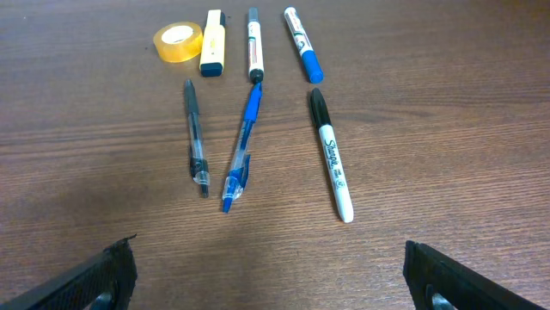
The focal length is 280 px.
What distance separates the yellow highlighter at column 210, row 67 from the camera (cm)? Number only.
29.9
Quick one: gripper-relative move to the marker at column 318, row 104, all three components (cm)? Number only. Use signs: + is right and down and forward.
4.2, -0.5, 18.6
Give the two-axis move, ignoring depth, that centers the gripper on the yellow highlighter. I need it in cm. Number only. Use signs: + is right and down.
-6.8, -3.1
